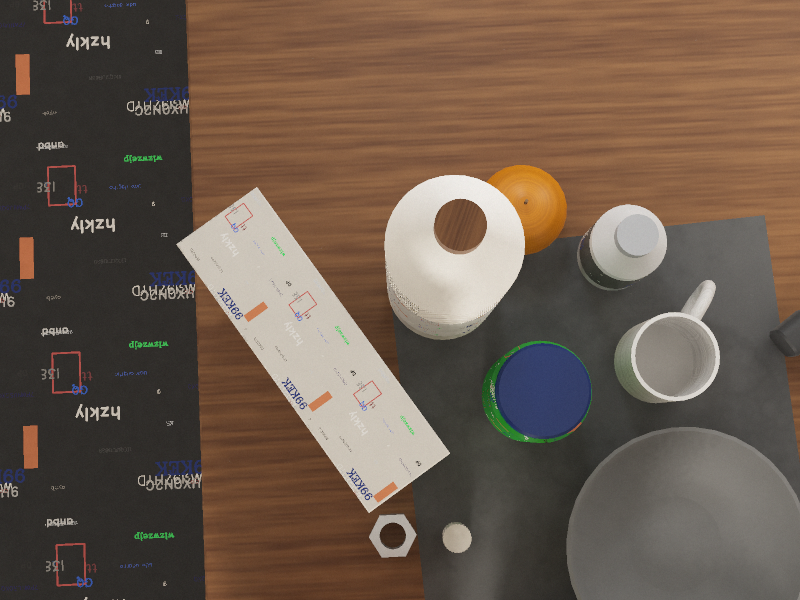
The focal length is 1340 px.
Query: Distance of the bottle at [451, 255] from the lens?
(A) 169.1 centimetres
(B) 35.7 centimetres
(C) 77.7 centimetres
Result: C
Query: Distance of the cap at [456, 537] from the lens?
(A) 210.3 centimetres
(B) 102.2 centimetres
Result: B
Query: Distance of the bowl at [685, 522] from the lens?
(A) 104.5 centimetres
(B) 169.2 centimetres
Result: A
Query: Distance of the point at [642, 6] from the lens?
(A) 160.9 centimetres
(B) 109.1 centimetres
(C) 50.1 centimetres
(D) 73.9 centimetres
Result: B
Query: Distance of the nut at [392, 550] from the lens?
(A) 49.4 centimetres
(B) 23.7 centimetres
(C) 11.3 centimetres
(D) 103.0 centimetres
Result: D
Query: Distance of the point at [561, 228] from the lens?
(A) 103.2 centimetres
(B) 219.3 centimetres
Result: A
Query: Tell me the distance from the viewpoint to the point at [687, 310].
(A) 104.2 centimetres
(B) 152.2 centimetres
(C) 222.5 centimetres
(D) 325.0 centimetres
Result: A
